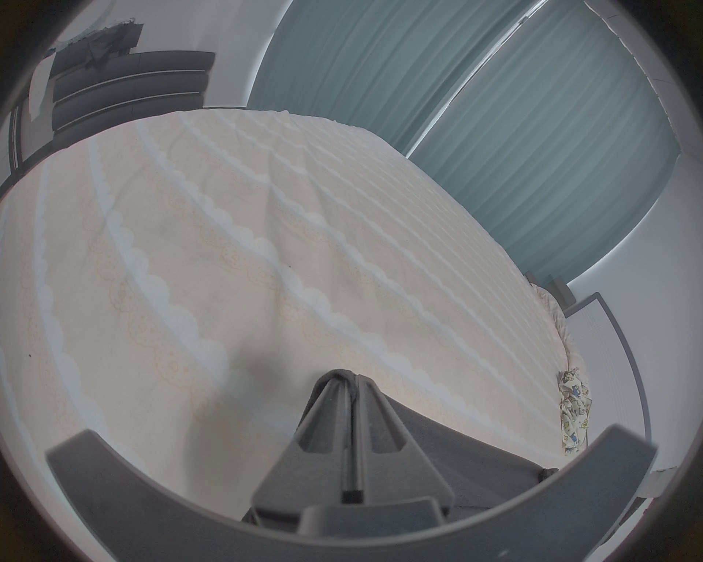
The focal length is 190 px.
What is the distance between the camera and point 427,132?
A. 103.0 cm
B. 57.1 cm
A.
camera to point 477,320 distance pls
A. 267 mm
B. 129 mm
A.
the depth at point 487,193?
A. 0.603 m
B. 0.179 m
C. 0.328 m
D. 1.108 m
D.
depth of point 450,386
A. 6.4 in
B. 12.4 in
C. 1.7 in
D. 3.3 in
A.
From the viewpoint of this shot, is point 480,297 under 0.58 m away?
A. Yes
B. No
A.
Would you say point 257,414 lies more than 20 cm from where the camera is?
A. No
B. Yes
A.
